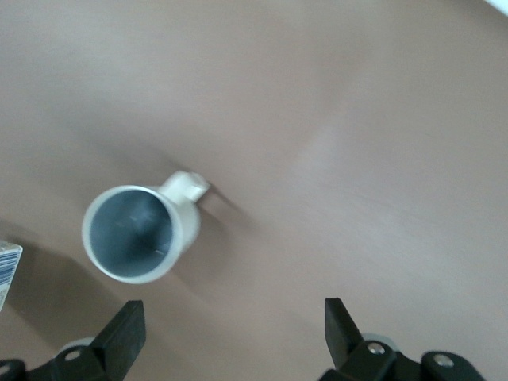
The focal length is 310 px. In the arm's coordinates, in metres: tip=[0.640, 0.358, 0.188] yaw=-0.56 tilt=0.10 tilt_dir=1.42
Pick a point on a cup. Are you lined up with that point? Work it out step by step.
Cup: at (138, 229)
Spot straight below the gripper: (251, 239)
Offset right in the image ≈ -0.123 m
Offset up in the image ≈ 0.015 m
Image right, in the arm's axes = (cos(yaw), sin(yaw)) = (cos(-0.56), sin(-0.56)) = (0.847, -0.531)
Image up, in the arm's axes = (-sin(yaw), cos(yaw)) = (0.531, 0.847)
Move = offset right · image right + offset up · image up = -0.123 · (0.847, -0.531) + 0.015 · (0.531, 0.847) = (-0.096, 0.078) m
New position = tip + move = (0.640, 0.358) + (-0.096, 0.078) = (0.544, 0.436) m
Distance to move = √((-0.096)² + 0.078²) = 0.124 m
Lined up (within 0.02 m)? 0.124 ≥ 0.02, so no
